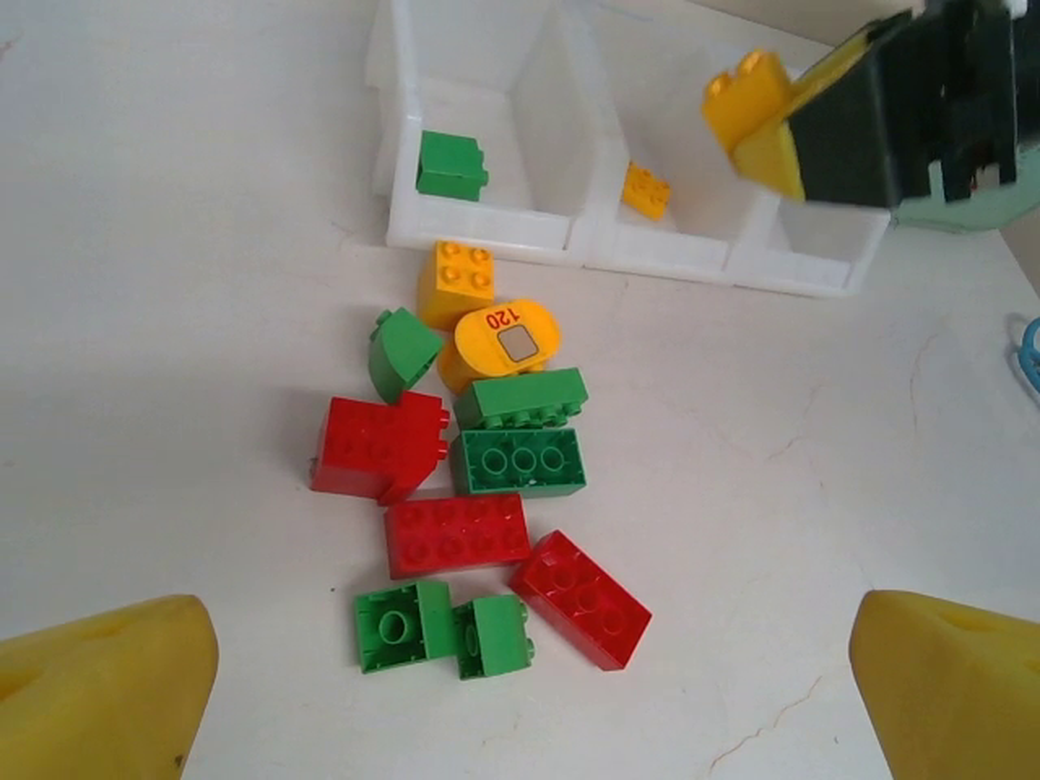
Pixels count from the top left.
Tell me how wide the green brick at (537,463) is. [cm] around 3.1 centimeters
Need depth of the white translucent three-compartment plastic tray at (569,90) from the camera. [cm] around 38.7 centimeters
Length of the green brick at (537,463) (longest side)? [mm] around 68 millimeters
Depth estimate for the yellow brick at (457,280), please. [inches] around 12.8 inches
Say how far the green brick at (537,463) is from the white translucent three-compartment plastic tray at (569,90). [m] around 0.229 meters
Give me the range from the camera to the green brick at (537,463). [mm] around 326 millimeters
